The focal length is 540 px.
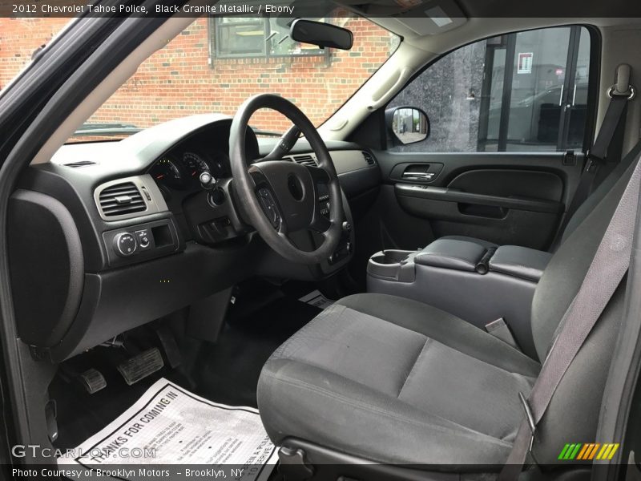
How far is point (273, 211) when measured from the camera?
1.55 metres

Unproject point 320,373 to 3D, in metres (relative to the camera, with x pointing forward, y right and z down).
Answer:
(1.16, 0.00, 0.29)

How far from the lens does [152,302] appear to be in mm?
1547

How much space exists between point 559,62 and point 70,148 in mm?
2144

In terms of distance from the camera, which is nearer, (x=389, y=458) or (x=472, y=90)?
(x=389, y=458)

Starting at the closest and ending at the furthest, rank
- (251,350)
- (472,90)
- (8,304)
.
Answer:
(8,304), (251,350), (472,90)

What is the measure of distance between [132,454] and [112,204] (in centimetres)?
77

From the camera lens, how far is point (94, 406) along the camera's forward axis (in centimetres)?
175

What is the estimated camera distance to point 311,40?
207 centimetres

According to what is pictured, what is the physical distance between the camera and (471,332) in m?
1.47

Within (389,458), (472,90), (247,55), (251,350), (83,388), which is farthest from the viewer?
(247,55)

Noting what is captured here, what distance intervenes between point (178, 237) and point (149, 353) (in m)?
0.65

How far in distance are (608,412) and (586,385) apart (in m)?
0.05

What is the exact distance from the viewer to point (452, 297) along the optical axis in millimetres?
1796

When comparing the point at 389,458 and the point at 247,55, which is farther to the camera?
the point at 247,55

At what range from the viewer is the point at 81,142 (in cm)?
175

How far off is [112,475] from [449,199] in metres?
1.81

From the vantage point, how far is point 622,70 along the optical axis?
6.91 ft

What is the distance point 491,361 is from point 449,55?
5.46 feet

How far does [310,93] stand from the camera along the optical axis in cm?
443

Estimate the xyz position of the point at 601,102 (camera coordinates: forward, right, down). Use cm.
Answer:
(224, 117, -58)

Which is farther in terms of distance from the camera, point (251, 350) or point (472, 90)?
point (472, 90)

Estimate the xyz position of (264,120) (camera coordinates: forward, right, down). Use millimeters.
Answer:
(2391, -249, -535)
